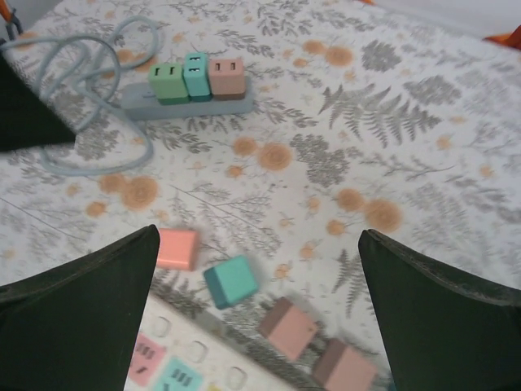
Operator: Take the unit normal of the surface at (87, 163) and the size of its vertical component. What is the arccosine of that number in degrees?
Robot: 0°
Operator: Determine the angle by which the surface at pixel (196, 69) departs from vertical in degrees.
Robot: 86°
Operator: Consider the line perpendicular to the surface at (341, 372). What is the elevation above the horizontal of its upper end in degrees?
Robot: 87°
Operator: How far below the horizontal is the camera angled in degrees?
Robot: 66°
